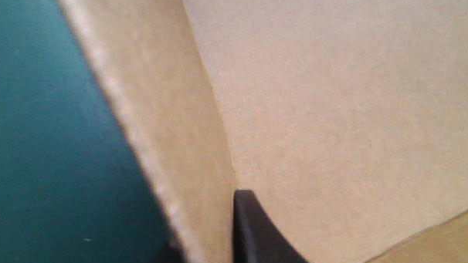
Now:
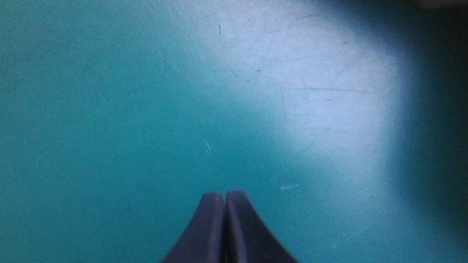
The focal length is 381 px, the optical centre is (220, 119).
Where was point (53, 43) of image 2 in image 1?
out of view
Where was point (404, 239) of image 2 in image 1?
out of view
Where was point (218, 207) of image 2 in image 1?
on the gripper
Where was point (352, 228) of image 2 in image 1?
out of view
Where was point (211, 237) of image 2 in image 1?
on the gripper
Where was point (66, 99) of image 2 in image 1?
out of view
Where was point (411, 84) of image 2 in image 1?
out of view
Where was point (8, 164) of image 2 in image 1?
out of view
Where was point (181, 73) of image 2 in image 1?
out of view
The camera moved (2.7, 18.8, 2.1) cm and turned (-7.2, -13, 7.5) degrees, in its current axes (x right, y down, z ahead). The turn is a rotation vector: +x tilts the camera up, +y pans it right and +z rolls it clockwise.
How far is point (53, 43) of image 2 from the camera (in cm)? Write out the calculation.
Same point in image 1: out of view, so can't triangulate
Depth: about 23.2 cm
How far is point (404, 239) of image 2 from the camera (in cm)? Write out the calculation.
Same point in image 1: out of view, so can't triangulate
Depth: about 21.3 cm
